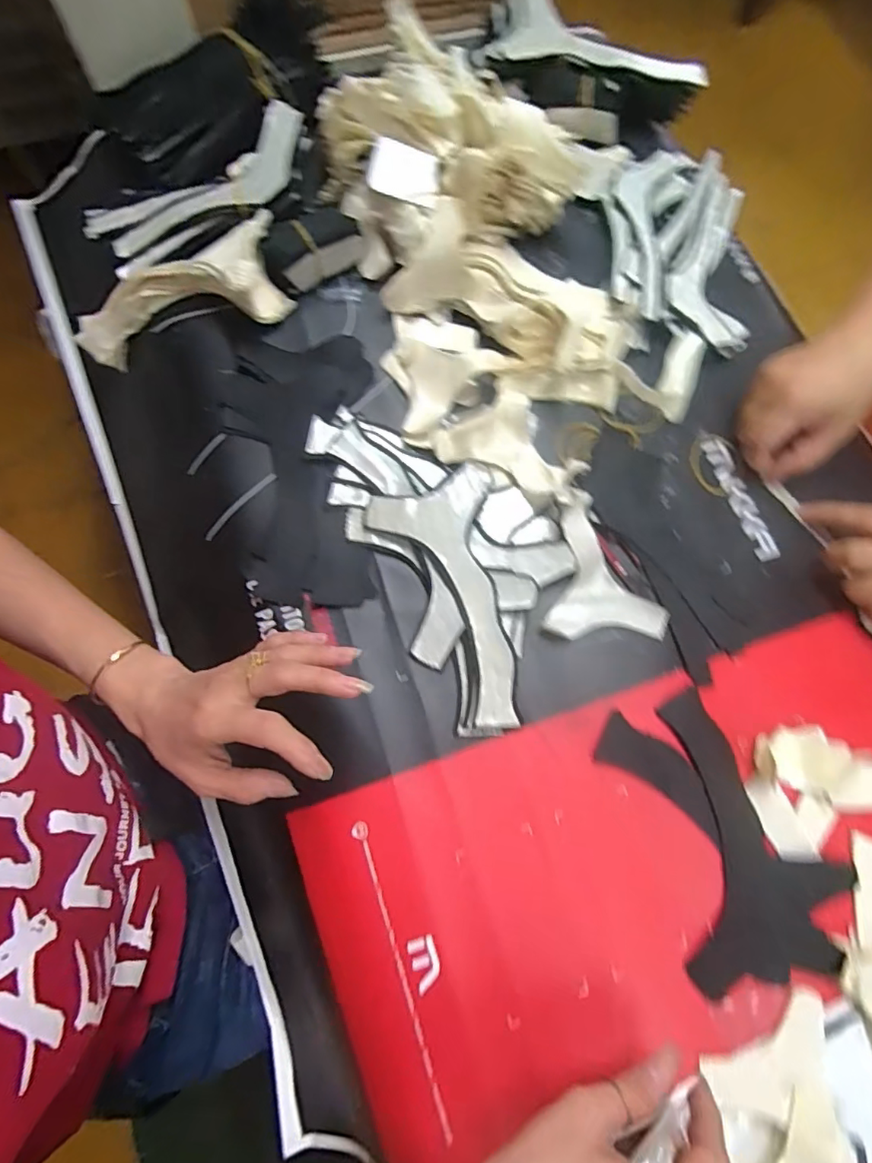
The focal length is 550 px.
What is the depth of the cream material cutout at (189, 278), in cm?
45.3
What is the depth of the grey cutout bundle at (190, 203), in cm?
44.1
